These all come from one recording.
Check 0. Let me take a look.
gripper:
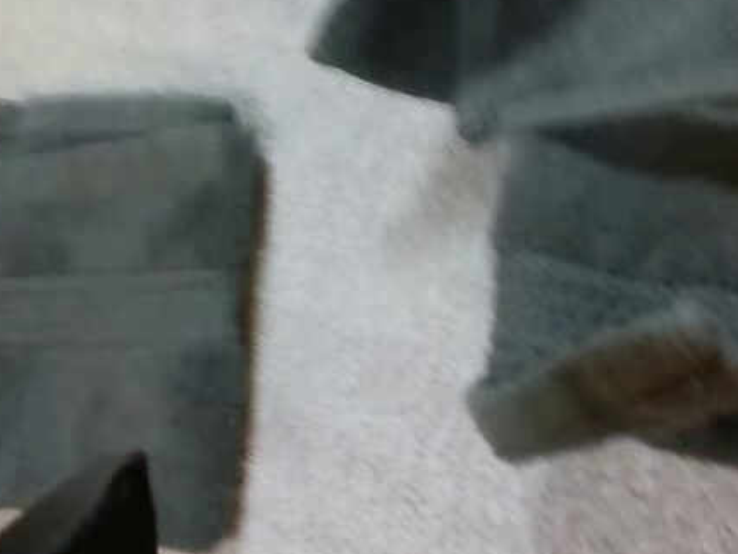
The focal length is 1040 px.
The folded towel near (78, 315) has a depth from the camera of 14.1 in.
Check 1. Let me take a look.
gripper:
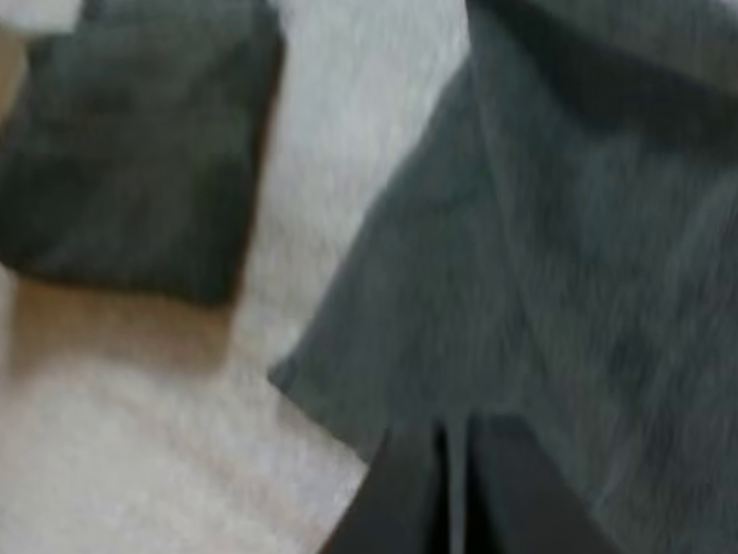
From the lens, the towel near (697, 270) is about 13.3 in away.
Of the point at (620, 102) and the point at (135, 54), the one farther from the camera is the point at (135, 54).
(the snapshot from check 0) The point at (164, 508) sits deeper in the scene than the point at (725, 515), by 3.3 in.
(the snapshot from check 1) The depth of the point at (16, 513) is 19.8 in.
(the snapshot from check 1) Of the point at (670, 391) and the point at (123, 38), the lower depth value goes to the point at (670, 391).
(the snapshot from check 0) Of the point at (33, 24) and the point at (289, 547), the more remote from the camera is the point at (33, 24).
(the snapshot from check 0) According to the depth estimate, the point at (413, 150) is 12.4 in from the camera.
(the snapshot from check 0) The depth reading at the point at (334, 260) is 12.9 in.
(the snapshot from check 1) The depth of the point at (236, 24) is 18.6 in.
